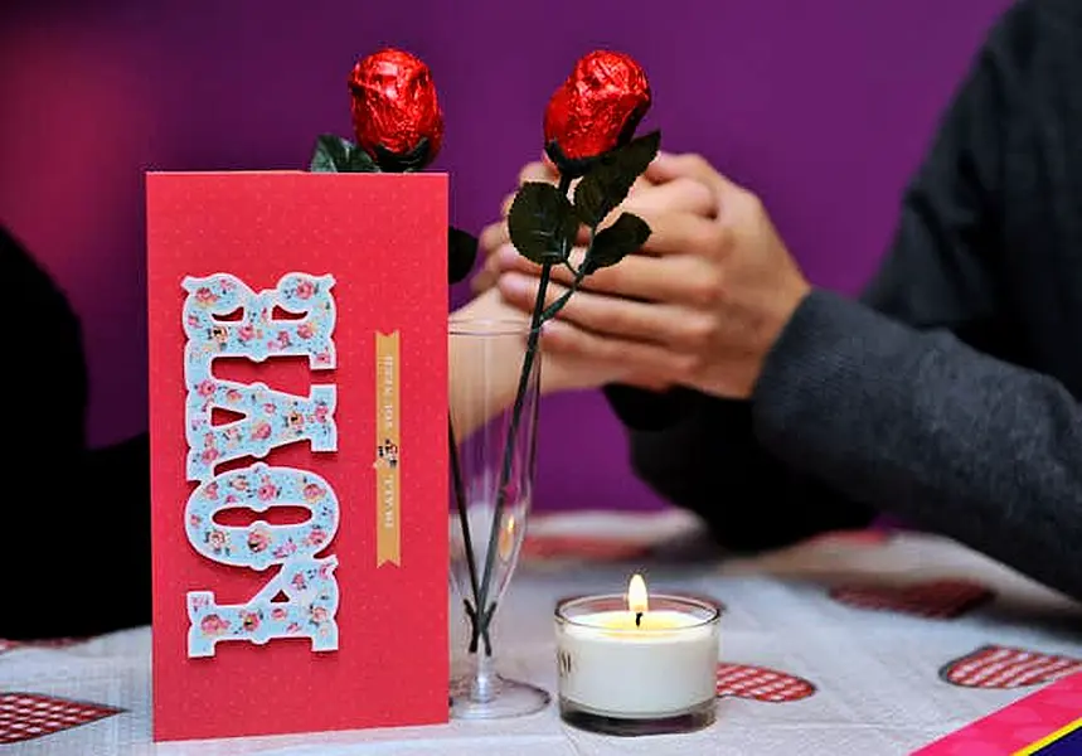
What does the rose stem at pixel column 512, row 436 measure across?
0.4 centimeters.
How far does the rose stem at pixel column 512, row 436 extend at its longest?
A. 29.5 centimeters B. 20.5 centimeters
B
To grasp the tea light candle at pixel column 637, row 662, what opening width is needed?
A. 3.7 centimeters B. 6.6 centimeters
B
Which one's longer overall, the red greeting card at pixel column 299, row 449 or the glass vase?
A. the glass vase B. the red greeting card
B
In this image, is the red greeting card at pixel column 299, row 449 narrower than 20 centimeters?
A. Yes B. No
A
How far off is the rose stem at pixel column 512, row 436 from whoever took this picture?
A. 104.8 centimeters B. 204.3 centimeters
A
